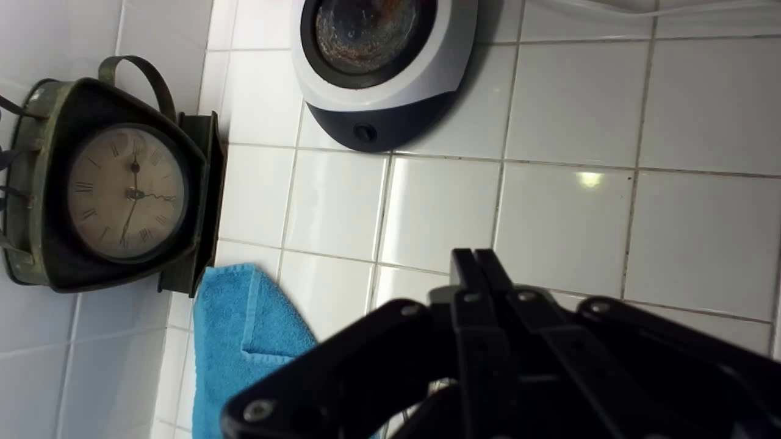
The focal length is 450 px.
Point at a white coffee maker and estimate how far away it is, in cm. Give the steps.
Position in the image: (390, 91)
Edges: (296, 76), (464, 76)
Span in the image = 464 - 296 = 168 px
Real span ~ 16.3 cm
Distance = focal length * real span / span in the image = 450 * 16.3 / 168 = 43.7 cm
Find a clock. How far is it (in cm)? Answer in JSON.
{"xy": [128, 192], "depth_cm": 42.6}
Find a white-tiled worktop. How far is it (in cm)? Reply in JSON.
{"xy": [567, 225], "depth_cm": 39.2}
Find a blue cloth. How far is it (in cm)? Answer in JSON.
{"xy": [238, 360], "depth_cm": 49.4}
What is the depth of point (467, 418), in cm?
7.5
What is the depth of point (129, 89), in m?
0.45
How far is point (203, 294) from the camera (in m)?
0.50
